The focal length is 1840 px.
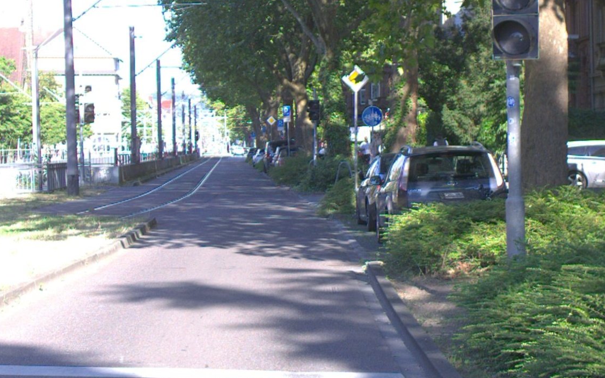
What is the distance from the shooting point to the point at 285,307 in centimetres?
1664

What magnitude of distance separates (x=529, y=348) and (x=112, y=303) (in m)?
5.24

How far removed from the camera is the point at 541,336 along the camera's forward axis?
39.6 ft

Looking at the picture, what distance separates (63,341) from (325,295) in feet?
15.4

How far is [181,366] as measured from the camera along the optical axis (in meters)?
12.4

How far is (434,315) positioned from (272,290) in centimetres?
303

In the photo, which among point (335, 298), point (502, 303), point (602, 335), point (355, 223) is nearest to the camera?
point (602, 335)

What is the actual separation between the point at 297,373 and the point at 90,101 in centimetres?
4299

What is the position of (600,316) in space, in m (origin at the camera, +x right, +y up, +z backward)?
(1.59, -0.67, -9.87)

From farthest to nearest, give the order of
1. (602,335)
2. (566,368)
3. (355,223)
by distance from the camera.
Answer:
(355,223), (566,368), (602,335)

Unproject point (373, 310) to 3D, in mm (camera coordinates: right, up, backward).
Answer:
(637, -1075, -16467)

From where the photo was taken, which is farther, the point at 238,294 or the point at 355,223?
the point at 355,223

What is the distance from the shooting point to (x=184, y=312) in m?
16.0

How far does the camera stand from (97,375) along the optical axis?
11.9 metres

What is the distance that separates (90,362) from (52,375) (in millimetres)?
715

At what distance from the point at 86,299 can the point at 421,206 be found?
6.43 m

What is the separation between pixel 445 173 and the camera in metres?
25.7

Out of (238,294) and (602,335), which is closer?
(602,335)

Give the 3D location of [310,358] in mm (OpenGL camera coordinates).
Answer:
(58, -1196, -13095)

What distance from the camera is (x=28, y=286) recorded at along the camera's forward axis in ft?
56.8

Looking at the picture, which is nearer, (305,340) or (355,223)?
(305,340)

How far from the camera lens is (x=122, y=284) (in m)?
18.4

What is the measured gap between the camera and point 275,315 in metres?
15.8
